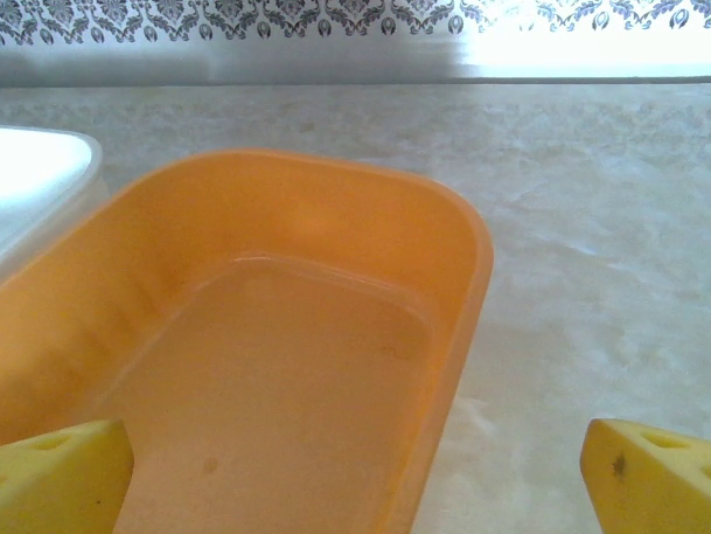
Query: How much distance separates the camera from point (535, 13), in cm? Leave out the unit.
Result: 38.6
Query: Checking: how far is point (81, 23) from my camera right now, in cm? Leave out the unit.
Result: 45.9
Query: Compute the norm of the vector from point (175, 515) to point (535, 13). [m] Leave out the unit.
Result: 0.435
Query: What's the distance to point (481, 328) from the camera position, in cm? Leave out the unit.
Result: 21.5
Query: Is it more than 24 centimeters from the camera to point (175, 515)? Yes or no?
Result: no
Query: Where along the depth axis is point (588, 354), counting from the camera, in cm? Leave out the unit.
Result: 20.0
